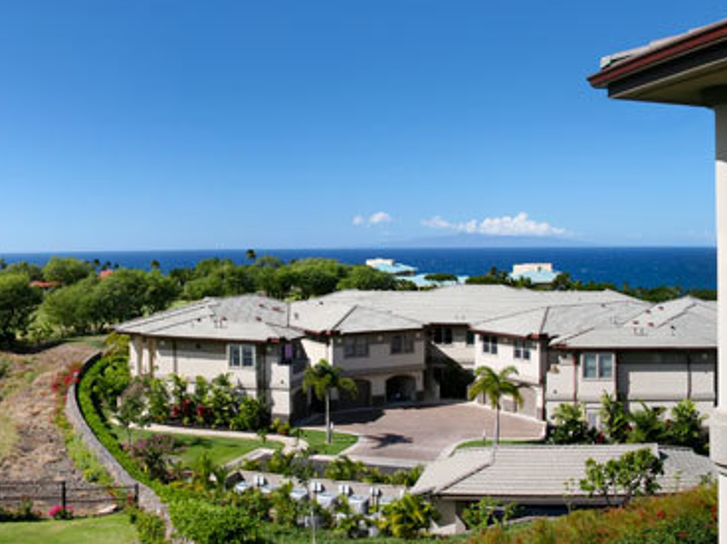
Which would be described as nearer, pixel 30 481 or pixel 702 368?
pixel 30 481

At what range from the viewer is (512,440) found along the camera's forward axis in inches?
1278

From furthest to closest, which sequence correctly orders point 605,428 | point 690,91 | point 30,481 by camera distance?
point 605,428 → point 30,481 → point 690,91

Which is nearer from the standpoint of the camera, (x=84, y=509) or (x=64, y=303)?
(x=84, y=509)

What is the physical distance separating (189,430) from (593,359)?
17.9 metres

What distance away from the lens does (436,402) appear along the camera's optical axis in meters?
40.6

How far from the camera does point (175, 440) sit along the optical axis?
3178 centimetres

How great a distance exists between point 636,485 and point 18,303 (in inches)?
2270

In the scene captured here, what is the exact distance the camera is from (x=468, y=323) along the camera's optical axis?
4120cm

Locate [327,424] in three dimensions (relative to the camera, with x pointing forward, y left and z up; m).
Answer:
(31.63, 1.63, -6.25)

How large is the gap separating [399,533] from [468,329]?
22875 millimetres

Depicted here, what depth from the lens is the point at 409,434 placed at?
3344 centimetres

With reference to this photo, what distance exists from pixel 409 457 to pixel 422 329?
11960mm

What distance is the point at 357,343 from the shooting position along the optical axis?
37.9 meters

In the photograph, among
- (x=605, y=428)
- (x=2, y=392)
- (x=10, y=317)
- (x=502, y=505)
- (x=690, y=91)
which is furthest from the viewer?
(x=10, y=317)

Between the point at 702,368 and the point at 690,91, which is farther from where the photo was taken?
the point at 702,368

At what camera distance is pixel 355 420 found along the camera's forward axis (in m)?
36.1

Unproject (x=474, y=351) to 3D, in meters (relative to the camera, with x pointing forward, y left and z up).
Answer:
(41.16, -5.49, -4.09)

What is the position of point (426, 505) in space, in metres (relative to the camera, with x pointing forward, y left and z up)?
(20.51, -1.50, -6.05)

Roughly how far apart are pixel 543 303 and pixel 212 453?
20.9 metres

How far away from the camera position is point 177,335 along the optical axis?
119 feet

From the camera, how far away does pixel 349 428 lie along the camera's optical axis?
113 ft

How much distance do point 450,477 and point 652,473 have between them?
5082 millimetres
